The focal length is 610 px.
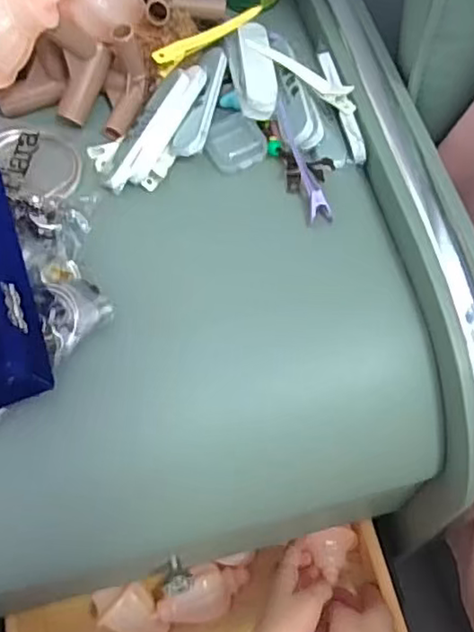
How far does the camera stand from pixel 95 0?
38.5cm

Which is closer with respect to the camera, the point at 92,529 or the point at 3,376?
the point at 3,376

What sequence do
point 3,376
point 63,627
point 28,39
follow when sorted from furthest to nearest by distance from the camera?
point 63,627 → point 28,39 → point 3,376

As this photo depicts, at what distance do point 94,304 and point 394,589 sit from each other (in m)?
0.370

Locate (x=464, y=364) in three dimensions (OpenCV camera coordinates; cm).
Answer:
(12.2, 2.6, 32.0)

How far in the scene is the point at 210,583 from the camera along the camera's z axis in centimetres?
54.8

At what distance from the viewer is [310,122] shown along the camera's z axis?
1.244 ft

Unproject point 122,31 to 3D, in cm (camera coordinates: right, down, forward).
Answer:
(-6.9, -17.3, 38.6)

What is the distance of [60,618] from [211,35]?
52.3cm

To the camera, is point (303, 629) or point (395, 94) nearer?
point (395, 94)

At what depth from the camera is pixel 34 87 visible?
1.373 feet

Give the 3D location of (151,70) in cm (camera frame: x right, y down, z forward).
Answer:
(-5.5, -16.0, 41.1)

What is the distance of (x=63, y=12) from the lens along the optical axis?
0.394m

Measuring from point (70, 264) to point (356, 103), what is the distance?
0.203 meters

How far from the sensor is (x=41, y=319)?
13.41 inches

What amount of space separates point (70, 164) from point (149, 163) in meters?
0.058

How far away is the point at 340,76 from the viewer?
0.401m

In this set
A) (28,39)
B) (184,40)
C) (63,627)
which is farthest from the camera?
(63,627)

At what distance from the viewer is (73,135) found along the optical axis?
0.418 m

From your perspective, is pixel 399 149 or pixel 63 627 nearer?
pixel 399 149

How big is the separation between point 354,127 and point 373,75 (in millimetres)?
43

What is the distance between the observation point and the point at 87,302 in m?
0.345
